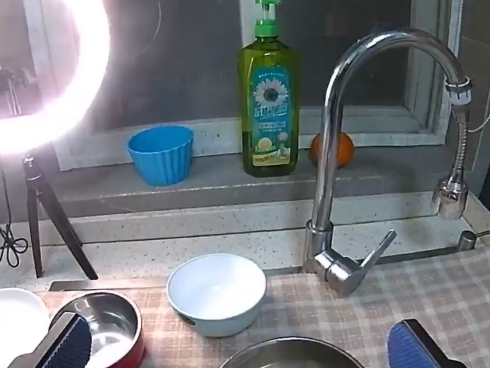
Is the pale blue bowl at 162,152 narrow enough for gripper fingers that max out at 1.5 inches?
Answer: No.
Tell me whether the pale blue bowl at 162,152 is left or right of the faucet in the image.
Answer: Left.
The pale blue bowl at 162,152 remains still. In the picture, must the faucet travel down or up to get to it?
Answer: Up.
